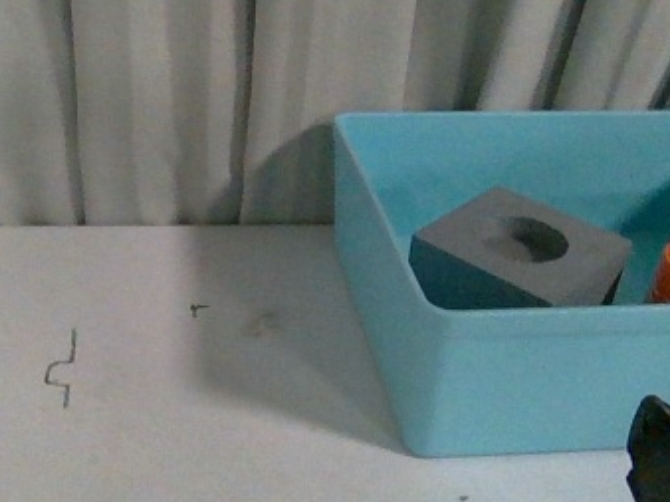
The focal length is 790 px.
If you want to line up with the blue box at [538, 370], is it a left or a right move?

Looks like right.

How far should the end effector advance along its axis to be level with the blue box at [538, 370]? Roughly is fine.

Still 22 centimeters.

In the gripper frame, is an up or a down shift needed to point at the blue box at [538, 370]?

You'd move down.

